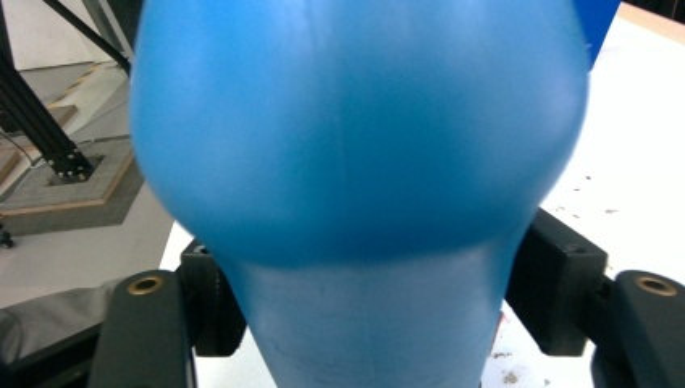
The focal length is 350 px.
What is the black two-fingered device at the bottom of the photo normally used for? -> Gripping and holding objects
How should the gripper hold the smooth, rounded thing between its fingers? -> Grip it evenly from both sides with gentle, steady pressure so it doesn't slip or get squashed.
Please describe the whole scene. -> A large, smooth blue object with a rounded bulge and a narrower lower part fills the middle of the view, between two black gripper fingers. Behind it is a white surface with some dark specks and marks. On the left there is a grey floor with a black metal post standing on a base.
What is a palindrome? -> A palindrome is a word or phrase that reads the same forwards and backwards, such as "level".
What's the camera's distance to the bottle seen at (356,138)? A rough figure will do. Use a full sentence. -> Looking through the camera, the bottle seen at (356,138) is about 32 millimeters away.
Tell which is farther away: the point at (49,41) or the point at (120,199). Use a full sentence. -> Measured from the camera, the farther of the point at (49,41) and the point at (120,199) is the point at (49,41).
